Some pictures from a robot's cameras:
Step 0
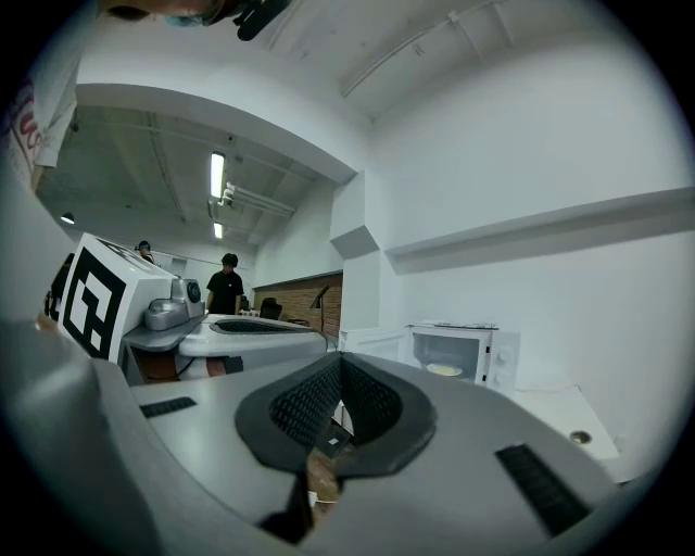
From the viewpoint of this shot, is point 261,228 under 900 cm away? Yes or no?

yes

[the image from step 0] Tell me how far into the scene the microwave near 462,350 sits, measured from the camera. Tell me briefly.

Maybe 69.5 cm.

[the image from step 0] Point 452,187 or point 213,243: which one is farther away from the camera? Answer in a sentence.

Point 213,243 is more distant.

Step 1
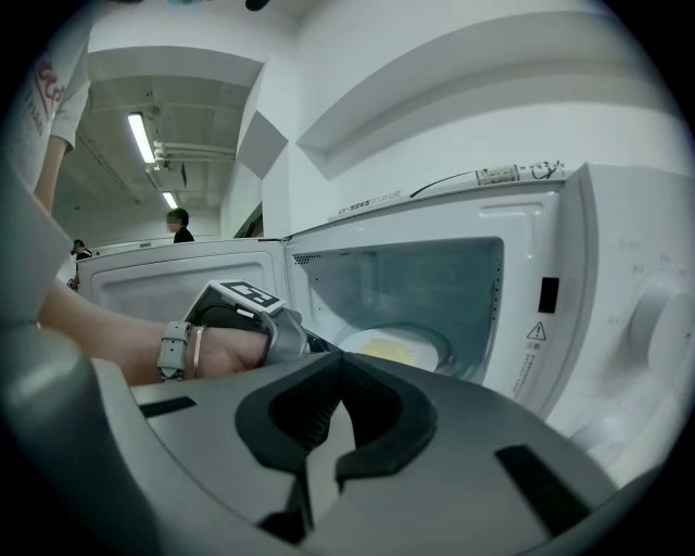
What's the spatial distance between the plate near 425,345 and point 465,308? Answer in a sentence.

The distance is about 14.5 cm.

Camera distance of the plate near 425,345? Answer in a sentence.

I'd say 24.6 cm.

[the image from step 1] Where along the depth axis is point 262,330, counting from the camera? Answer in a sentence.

That's 12.0 cm.

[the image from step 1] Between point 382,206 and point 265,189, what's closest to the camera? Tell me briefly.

Point 382,206, by the look of it.

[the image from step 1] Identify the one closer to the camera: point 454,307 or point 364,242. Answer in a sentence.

The nearer one is point 364,242.

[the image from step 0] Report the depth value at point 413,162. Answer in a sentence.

The camera is 102.8 cm from point 413,162.

